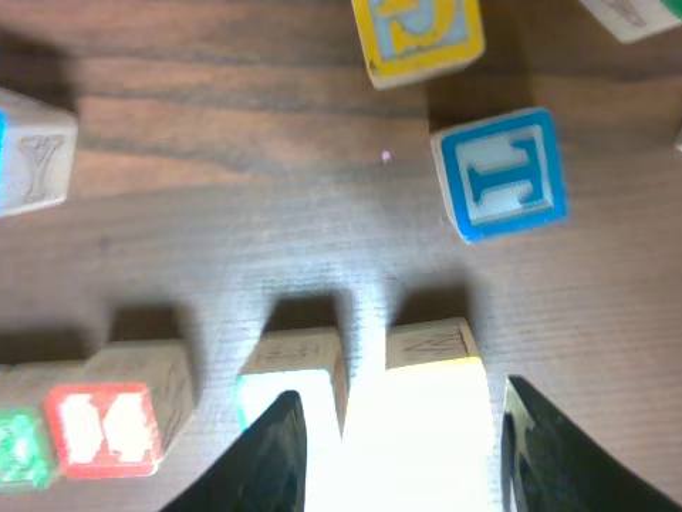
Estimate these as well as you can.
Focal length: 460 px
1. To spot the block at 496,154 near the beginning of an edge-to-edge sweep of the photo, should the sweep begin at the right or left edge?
right
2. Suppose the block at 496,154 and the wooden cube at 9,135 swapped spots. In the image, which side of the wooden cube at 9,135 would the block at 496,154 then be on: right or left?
left
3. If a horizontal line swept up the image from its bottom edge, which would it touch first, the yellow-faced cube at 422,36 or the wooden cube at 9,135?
the wooden cube
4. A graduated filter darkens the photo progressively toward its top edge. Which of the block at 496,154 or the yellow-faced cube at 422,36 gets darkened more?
the yellow-faced cube
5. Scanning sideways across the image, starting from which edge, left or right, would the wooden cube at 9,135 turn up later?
right
